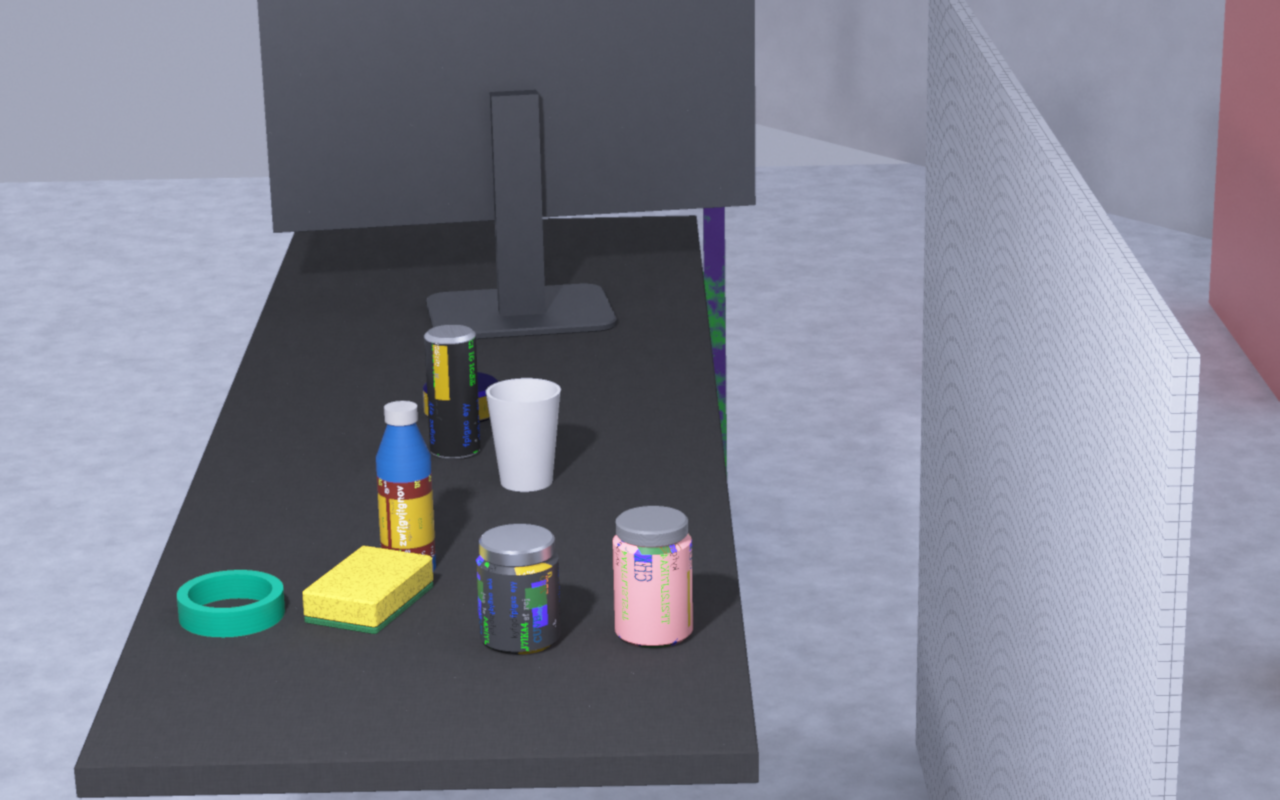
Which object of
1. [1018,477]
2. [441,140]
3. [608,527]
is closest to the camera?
[608,527]

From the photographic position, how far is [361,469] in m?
2.728

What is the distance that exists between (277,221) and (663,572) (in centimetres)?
102.9

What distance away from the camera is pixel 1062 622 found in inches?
100.15

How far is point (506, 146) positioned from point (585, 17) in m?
0.178

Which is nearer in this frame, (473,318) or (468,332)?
(468,332)

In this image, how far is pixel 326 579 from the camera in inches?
93.74

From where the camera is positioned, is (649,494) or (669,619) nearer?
(669,619)

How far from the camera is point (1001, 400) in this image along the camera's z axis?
2.929m

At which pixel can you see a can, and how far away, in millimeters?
(452, 392), 2719 millimeters

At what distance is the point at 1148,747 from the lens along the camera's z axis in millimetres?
2129

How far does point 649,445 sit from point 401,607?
477mm

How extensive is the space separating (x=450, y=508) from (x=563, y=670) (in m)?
0.398

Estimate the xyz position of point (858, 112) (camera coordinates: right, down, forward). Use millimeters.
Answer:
(600, -790, 7244)

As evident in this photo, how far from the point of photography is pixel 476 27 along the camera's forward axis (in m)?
3.085

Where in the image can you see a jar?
[652,577]

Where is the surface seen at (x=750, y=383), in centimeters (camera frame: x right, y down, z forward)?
(22.8, -3.4, 545.2)

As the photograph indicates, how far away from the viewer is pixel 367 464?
2.742 metres

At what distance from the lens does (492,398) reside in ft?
8.636
